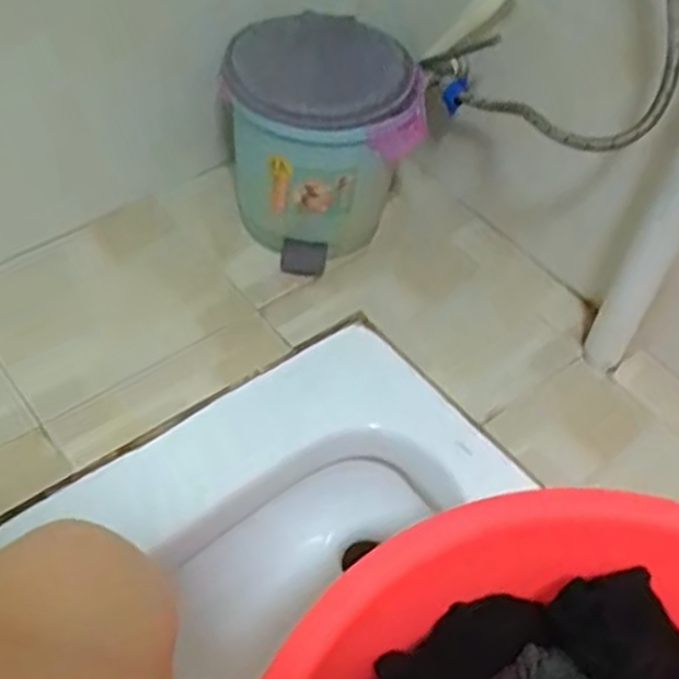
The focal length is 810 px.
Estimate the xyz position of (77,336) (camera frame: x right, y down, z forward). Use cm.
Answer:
(-32.4, -0.3, 98.8)

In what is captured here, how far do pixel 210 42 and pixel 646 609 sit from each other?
928 mm

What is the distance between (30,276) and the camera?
1.006 m

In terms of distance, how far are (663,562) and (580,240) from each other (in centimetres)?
51.6

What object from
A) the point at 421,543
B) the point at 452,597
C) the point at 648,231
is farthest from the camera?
the point at 648,231

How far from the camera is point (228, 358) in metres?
0.986

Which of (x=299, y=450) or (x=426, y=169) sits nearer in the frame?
(x=299, y=450)

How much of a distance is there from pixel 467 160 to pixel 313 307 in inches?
14.31

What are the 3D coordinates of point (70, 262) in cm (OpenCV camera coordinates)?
(-34.6, -9.9, 103.2)

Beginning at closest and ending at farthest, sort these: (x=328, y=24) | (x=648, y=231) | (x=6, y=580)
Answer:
(x=6, y=580)
(x=648, y=231)
(x=328, y=24)

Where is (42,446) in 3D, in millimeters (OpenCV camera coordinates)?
(-334, 120, 894)

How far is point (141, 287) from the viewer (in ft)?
3.405

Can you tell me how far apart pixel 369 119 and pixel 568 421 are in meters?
0.425

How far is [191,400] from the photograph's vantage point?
3.097ft

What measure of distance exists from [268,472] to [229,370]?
5.74 inches

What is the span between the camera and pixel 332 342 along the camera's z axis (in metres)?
1.025

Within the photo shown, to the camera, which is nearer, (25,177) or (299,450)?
(299,450)

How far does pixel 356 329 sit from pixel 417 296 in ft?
0.324

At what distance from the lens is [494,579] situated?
0.706m

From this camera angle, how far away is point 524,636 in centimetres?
67.9

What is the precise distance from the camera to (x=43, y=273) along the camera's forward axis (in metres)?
1.014

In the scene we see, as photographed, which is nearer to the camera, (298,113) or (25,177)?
(298,113)

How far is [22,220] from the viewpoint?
1.246m
